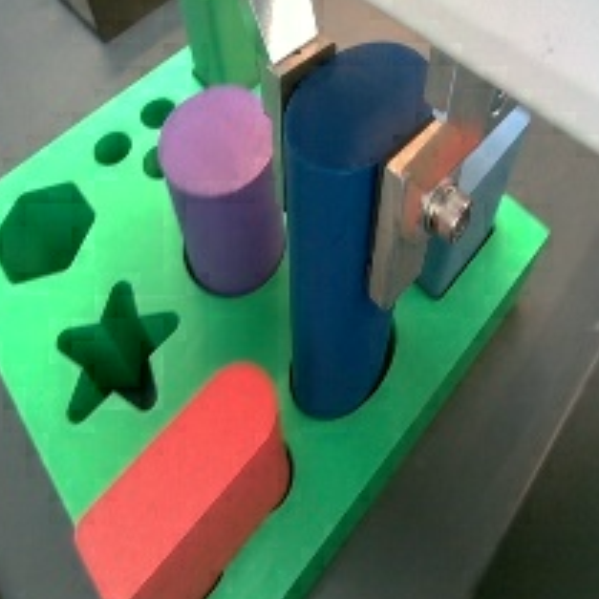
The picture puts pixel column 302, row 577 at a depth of 17.2 cm.
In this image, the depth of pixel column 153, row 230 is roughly 23.7 cm.
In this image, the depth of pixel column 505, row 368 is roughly 24.9 cm.
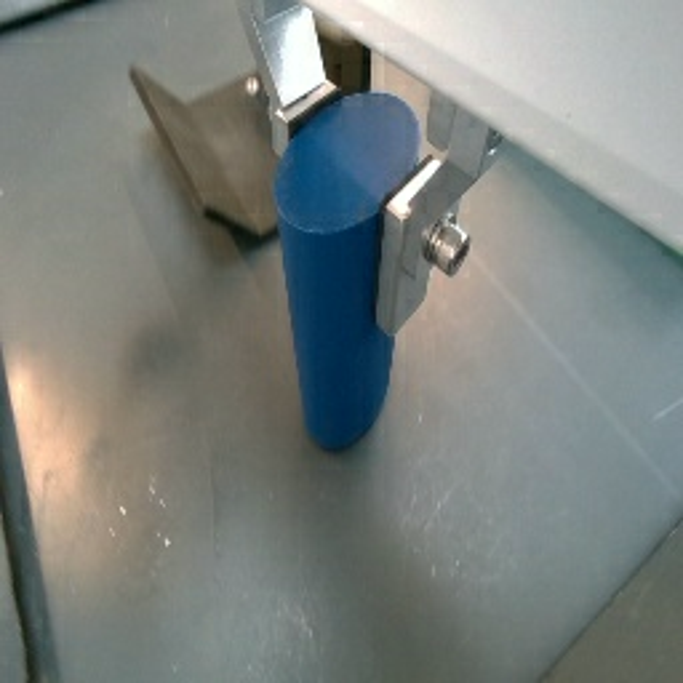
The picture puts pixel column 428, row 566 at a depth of 17.2 cm.
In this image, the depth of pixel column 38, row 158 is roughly 28.8 cm.
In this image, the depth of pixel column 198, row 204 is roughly 21.3 cm.
